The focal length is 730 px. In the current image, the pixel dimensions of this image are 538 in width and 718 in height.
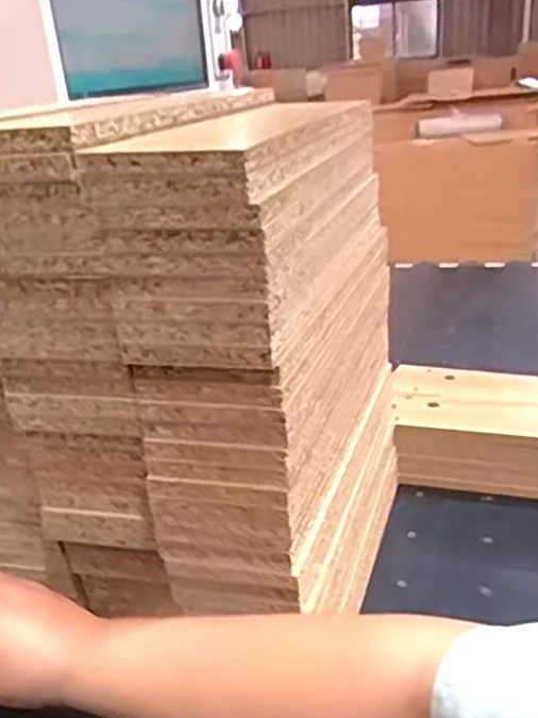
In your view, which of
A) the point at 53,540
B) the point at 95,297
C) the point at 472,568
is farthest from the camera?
the point at 472,568

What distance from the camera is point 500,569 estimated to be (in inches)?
25.49

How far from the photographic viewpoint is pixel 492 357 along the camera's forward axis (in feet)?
3.886

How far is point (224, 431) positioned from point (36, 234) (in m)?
0.147

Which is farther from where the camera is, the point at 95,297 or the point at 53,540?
the point at 53,540

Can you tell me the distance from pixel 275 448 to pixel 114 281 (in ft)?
0.421

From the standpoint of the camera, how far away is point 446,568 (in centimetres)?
66.4

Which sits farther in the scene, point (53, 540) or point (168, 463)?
point (53, 540)

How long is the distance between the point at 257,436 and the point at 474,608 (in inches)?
12.47

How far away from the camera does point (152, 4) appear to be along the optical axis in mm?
1305

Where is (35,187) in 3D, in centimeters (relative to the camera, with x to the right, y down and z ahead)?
(-12.1, -8.4, 41.5)

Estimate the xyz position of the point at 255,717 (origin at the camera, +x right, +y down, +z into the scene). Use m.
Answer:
(-0.006, 0.174, 0.330)

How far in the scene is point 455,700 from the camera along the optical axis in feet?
0.913

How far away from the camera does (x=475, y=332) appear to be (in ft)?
3.885

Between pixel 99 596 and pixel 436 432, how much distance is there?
0.406 metres

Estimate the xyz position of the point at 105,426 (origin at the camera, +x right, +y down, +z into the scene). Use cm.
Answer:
(-10.1, 4.5, 46.1)

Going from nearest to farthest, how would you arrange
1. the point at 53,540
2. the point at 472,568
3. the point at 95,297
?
the point at 95,297
the point at 53,540
the point at 472,568

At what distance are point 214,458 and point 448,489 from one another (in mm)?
426

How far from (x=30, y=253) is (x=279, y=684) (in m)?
0.269

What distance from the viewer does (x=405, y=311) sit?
1209 millimetres

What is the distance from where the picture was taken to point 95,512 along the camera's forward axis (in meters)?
0.490

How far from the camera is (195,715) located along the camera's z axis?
0.344 m

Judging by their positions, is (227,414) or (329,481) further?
(329,481)
